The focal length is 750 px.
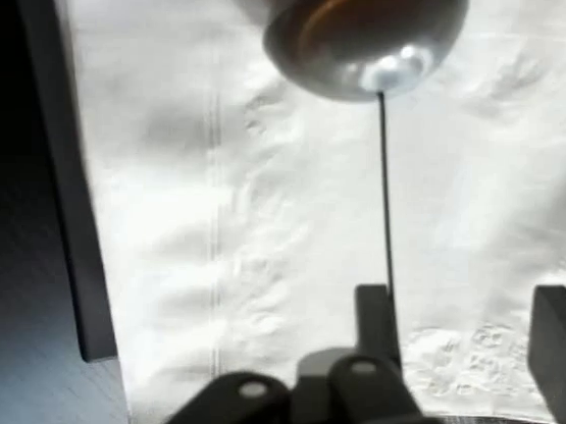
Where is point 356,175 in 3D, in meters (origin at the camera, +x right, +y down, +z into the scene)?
(0.018, -0.009, 0.183)

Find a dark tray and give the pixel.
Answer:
(86, 324)

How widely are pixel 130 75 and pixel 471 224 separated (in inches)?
3.74

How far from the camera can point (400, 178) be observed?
0.607 ft

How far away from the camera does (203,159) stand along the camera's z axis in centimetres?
17.3

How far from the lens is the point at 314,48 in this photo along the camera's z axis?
0.142 meters

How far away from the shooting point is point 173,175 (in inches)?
6.88

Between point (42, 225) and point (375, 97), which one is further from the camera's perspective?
point (42, 225)

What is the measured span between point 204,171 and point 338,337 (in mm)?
72

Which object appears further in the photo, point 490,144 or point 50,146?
point 50,146

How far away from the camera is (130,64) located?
15.6 centimetres

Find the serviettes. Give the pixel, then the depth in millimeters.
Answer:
(489, 151), 181 millimeters

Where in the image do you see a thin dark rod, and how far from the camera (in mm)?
(386,180), 185 mm

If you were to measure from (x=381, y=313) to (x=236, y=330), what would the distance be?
7.2 cm

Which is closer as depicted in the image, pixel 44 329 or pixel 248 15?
pixel 248 15

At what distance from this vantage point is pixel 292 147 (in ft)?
0.576

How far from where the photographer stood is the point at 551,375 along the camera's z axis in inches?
6.20

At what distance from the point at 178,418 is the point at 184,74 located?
0.076 m

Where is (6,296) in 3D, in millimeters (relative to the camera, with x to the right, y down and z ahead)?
(-120, 37, 335)

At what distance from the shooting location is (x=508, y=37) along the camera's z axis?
16.2 cm
